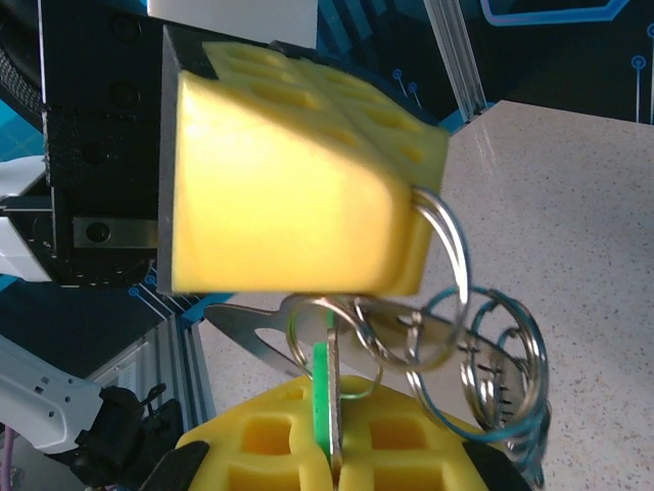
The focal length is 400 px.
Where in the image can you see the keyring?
(447, 241)

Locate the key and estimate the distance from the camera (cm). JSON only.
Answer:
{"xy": [324, 399], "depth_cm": 6.8}

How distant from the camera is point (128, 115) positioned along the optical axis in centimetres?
9.9

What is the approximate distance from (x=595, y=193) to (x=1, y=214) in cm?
58.0

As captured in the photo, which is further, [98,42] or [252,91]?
[98,42]

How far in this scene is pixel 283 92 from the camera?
0.218 feet

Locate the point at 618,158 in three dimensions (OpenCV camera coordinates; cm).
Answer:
(38.0, -12.0, 51.7)

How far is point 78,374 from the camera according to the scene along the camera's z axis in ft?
2.483

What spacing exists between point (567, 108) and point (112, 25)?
714 millimetres

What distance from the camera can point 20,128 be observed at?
1.748 feet

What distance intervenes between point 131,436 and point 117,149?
447mm

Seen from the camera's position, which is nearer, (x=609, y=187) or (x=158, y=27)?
(x=158, y=27)

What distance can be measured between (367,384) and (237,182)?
0.052 meters

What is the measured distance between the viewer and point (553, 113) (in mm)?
649

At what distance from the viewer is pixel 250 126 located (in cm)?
5.3

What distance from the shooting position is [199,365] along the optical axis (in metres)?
0.628

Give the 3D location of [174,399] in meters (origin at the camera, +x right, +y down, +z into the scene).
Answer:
(-0.229, 0.222, 0.589)

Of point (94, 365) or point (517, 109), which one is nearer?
point (517, 109)

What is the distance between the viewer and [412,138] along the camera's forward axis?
0.066 m
